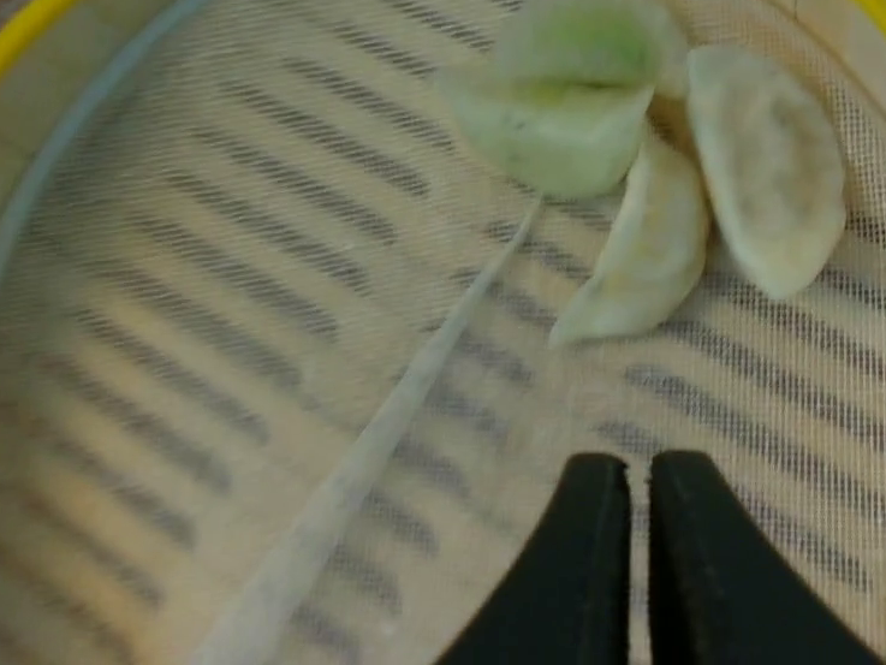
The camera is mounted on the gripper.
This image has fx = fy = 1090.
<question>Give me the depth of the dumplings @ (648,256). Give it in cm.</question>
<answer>24.9</answer>
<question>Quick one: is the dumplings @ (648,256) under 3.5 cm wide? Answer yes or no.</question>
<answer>Yes.</answer>
